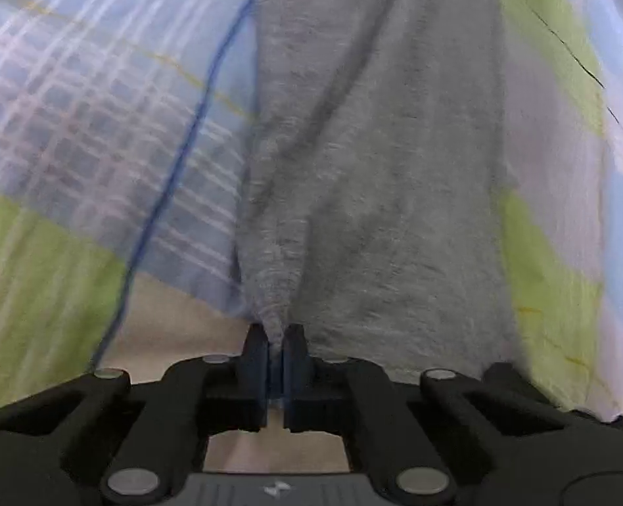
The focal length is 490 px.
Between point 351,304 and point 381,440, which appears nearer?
point 381,440

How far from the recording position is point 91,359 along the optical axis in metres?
0.13

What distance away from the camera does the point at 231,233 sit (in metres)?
0.16

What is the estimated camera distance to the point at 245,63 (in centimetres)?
17.3

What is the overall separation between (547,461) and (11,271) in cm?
13.6

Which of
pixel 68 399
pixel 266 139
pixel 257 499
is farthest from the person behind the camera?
pixel 266 139

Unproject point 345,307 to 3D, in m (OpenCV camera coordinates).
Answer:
(0.012, 0.020, 0.173)

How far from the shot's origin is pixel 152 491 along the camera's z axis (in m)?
0.06

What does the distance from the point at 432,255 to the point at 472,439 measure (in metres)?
0.12

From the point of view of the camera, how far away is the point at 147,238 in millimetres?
145

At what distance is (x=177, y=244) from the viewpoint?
151 mm

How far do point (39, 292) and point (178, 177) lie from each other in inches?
2.29

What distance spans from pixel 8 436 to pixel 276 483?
0.04 metres

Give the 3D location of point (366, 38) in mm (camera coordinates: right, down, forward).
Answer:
(25, -92, 196)

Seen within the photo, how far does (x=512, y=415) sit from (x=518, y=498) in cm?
2.8

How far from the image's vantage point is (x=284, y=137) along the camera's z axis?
17.3 centimetres

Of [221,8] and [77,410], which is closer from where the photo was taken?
[77,410]

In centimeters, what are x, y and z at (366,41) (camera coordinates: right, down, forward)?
(2.5, -9.1, 19.6)

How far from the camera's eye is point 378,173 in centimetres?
18.6

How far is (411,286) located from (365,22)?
0.12m

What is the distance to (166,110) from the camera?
152mm

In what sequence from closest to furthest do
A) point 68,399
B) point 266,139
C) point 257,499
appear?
point 257,499 → point 68,399 → point 266,139

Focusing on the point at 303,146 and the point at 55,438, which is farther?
the point at 303,146
